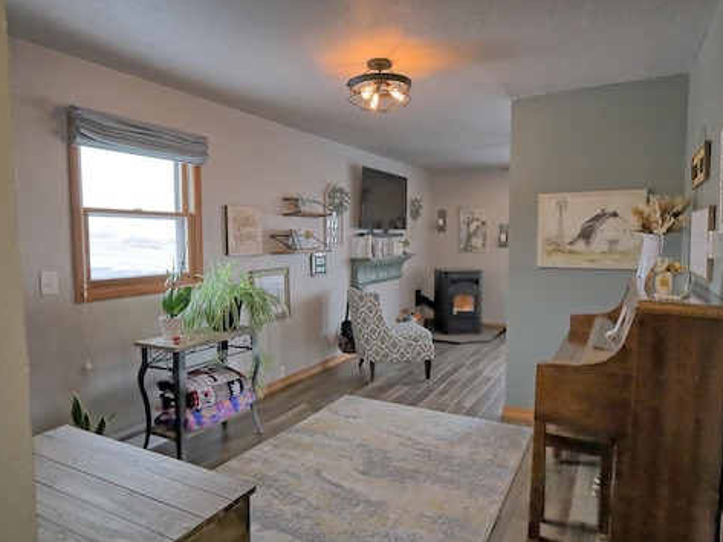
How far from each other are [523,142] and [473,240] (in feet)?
12.6

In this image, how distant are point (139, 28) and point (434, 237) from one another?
18.8 ft

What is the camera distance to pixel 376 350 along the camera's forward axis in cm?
456

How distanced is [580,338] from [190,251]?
272 centimetres

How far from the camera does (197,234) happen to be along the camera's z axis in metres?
3.52

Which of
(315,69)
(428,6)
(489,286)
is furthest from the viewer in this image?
(489,286)

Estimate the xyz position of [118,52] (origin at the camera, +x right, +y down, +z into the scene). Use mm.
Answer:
(-1354, -1220, 2663)

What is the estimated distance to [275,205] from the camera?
14.1 feet

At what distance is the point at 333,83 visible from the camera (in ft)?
10.3

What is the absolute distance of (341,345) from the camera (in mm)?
4973

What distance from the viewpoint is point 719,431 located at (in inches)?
64.4

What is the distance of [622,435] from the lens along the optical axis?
1829 mm

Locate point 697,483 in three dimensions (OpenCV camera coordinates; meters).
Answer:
(1.24, 0.78, 1.69)

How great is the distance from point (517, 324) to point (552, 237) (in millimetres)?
715

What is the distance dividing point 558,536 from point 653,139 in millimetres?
2528

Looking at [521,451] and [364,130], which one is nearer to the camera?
[521,451]

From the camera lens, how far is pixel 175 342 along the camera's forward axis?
9.57 ft

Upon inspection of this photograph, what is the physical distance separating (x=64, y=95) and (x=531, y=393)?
365cm

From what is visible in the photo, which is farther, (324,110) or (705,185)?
(324,110)

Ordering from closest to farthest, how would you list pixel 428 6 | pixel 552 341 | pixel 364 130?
pixel 428 6, pixel 552 341, pixel 364 130

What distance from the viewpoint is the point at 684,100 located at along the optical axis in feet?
9.74

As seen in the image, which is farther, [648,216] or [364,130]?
[364,130]

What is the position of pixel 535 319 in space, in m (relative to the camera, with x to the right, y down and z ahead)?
(1.33, 0.37, 3.54)
